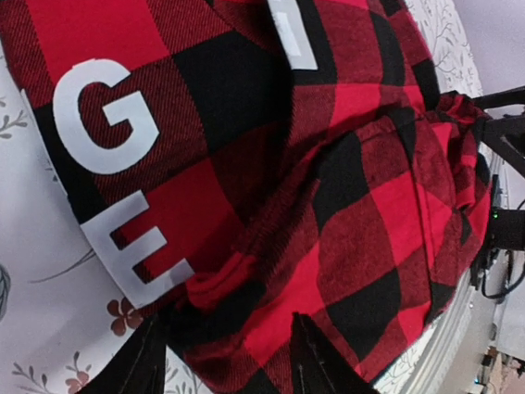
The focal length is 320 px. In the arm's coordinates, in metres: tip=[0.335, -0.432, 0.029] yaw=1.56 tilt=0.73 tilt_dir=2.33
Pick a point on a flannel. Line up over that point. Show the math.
Flannel: pixel (318, 192)
Going straight down, the gripper lands at: (227, 327)
Gap right in the picture ≈ 0.033 m
Gap up in the picture ≈ 0.043 m
Picture right, in the arm's axes = (cos(yaw), sin(yaw)) = (cos(1.56), sin(1.56)) = (0.011, 1.000)
Picture up, in the arm's axes = (-sin(yaw), cos(yaw)) = (-1.000, 0.011)
Move = gap right × picture right + gap up × picture up = 0.033 × (0.011, 1.000) + 0.043 × (-1.000, 0.011) = (-0.043, 0.033) m
Goal = tip + move = (0.335, -0.432) + (-0.043, 0.033) = (0.292, -0.399) m
Distance to move = √((-0.043)² + 0.033²) = 0.054 m
Lined up before moving (within 0.02 m)? 0.054 ≥ 0.02, so no
